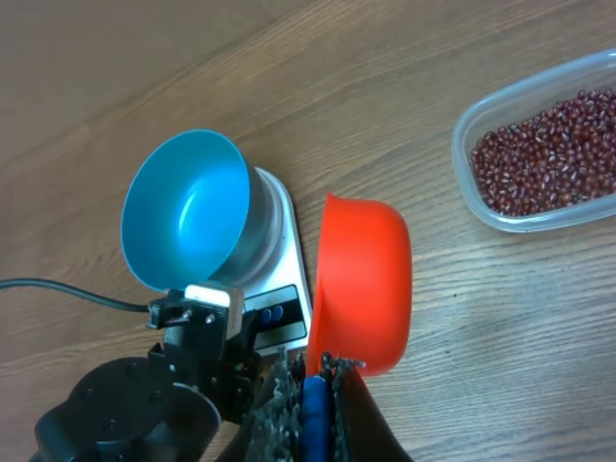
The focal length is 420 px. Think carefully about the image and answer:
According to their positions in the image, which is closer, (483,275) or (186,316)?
(186,316)

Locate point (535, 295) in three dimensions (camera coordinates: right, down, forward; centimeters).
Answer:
(19.5, 5.5, 34.6)

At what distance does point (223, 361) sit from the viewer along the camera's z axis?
334mm

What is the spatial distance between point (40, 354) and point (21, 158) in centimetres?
38.5

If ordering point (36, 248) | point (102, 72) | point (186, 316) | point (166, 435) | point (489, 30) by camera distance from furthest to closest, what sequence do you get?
point (36, 248)
point (102, 72)
point (489, 30)
point (186, 316)
point (166, 435)

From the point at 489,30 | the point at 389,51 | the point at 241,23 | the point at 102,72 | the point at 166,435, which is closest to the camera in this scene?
the point at 166,435

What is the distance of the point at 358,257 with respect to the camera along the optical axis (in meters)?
0.115

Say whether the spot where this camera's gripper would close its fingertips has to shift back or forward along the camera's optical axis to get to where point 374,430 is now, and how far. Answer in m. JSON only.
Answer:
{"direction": "back", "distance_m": 0.033}

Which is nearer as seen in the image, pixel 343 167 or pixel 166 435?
pixel 166 435

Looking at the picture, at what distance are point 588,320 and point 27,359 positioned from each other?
729mm

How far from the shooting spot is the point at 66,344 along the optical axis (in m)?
0.607

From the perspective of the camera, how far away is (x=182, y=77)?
0.635 meters

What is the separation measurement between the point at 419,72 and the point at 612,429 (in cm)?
37.3

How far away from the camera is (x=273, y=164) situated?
512mm

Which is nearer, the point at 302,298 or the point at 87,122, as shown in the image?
the point at 302,298

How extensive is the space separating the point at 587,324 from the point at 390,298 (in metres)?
0.298

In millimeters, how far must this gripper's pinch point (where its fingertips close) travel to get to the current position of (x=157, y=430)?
185

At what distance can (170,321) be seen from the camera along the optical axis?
1.045ft

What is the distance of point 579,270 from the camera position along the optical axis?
33.6cm

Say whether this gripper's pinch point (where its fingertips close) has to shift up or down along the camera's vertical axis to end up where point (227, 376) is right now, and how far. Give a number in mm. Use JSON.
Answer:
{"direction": "down", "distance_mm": 82}

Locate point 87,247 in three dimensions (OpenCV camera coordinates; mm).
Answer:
(-329, 24, 639)

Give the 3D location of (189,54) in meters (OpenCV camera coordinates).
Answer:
(-0.173, -0.258, 0.615)

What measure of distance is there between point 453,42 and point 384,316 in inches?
16.59

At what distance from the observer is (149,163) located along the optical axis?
459mm

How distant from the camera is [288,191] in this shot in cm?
49.2

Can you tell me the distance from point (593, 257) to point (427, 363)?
16.7cm

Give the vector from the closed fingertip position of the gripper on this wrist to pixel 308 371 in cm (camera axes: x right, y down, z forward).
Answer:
(-0.4, -0.6, -1.1)
